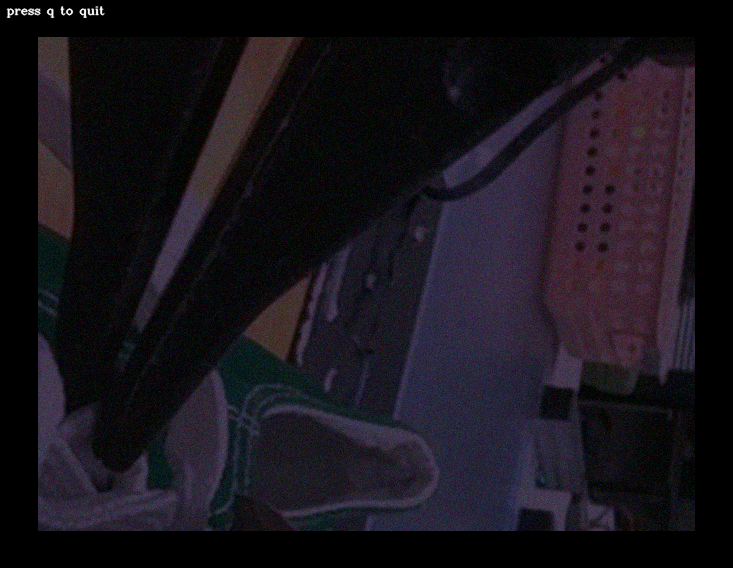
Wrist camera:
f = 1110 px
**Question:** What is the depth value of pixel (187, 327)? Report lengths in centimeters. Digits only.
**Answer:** 12

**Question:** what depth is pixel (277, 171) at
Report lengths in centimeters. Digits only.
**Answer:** 10

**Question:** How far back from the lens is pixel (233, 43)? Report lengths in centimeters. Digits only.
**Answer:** 10

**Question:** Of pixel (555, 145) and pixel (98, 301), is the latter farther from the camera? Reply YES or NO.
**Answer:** NO

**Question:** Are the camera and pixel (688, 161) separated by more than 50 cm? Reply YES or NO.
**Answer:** YES

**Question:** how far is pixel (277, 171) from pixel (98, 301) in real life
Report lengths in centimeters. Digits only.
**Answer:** 3

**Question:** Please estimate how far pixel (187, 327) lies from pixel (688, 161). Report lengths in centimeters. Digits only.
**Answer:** 85

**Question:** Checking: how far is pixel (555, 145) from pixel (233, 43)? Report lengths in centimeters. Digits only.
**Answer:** 84

